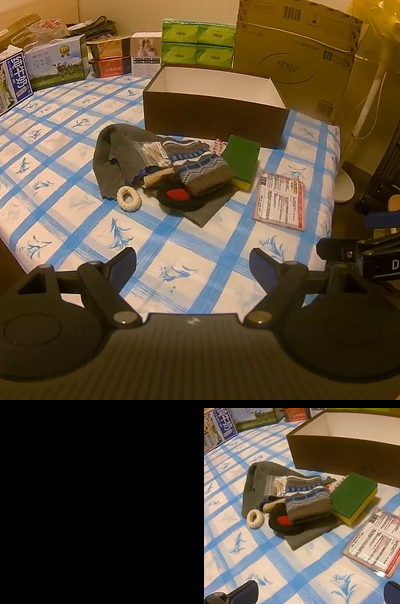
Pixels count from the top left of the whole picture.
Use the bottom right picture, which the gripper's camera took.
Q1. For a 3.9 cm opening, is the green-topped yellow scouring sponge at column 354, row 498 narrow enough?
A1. No

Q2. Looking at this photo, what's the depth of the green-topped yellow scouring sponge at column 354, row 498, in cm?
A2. 39.3 cm

